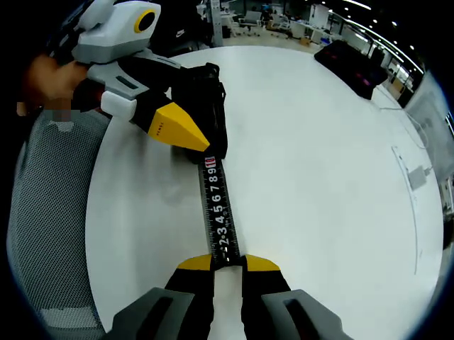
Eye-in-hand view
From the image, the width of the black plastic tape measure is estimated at 0.9 inches.
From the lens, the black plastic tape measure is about 4.5 inches away.
